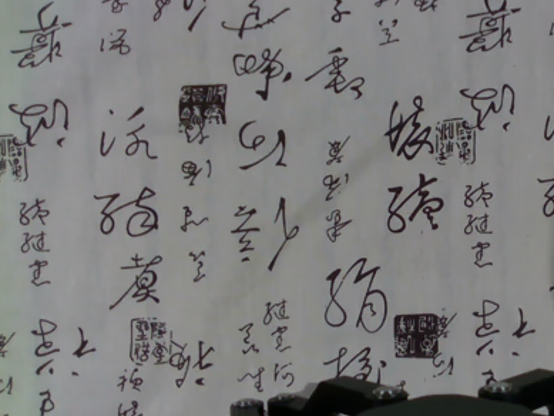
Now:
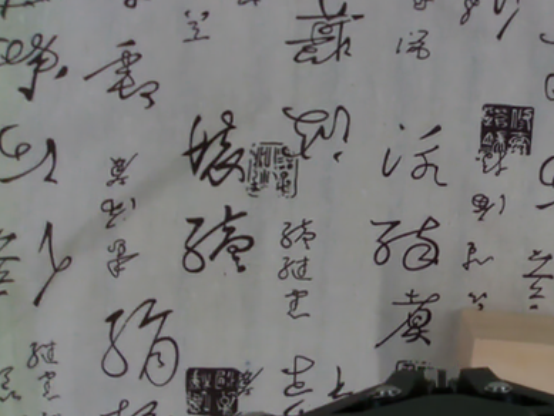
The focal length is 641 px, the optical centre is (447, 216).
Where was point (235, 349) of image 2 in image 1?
[433, 297]
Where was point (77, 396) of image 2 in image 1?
[305, 346]
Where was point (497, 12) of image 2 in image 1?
out of view
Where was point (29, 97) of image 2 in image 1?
[264, 98]
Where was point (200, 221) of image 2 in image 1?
[399, 189]
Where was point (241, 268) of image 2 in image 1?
[434, 226]
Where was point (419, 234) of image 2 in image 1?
out of view
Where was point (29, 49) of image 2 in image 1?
[260, 61]
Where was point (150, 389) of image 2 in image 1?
[365, 336]
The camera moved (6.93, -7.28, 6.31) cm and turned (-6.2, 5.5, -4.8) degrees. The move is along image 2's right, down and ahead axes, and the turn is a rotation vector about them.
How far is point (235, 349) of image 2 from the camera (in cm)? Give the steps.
Same point in image 1: (433, 297)
Lens distortion: small
Corrected for the turn = (433, 297) rotated by (6.2, -5.5, 4.8) degrees = (368, 224)
Disparity in x = 368 − 235 = 133 px
Pixels from centre = 368 − 447 = -79 px
Depth = (focal length × move right − pixels from centre × move ahead) / disparity = (641 × 6.93 − (-79) × 6.31) / 133 = (4442.13 − (-498.49)) / 133 = 4940.62 / 133 = 37.1 cm
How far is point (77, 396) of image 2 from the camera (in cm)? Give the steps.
Same point in image 1: (305, 346)
Lens distortion: small
Corrected for the turn = (305, 346) rotated by (6.2, -5.5, 4.8) degrees = (234, 263)
Disparity in x = 234 − 77 = 157 px
Pixels from centre = 234 − 447 = -213 px
Depth = (focal length × move right − pixels from centre × move ahead) / disparity = (641 × 6.93 − (-213) × 6.31) / 157 = (4442.13 − (-1344.03)) / 157 = 5786.16 / 157 = 36.9 cm
